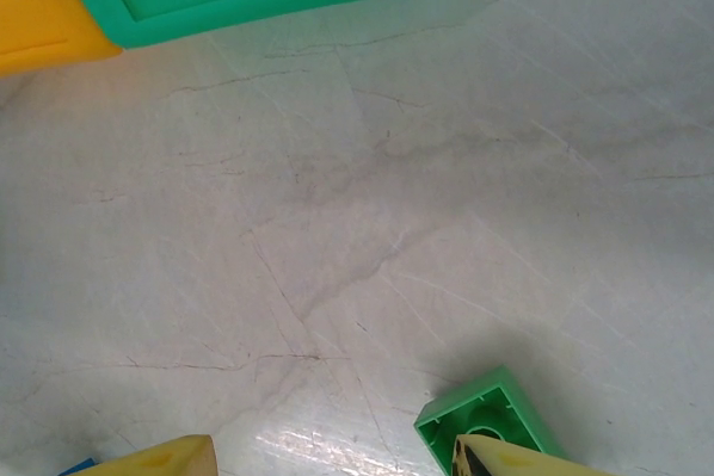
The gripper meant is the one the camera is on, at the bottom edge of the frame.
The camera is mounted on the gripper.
### how far up or down should you move the gripper, in its own frame, to line up on the orange bin at (1,34)? (Unit: cm)
8.0 cm up.

### Looking at the image, how far left or right of the fingertips is the green lego at (492,407)? (Unit: cm)
4.9 cm right.

### How far is the orange bin at (1,34) in front of your fingers, counting only the direction they point? (Unit: cm)
Roughly 13.6 cm.

### Tell me the distance from the camera to the green lego at (492,407). (Unit: cm)
Roughly 14.2 cm.

### Does the orange bin at (1,34) appear on the right-hand side relative to the gripper? Return a boolean.
False

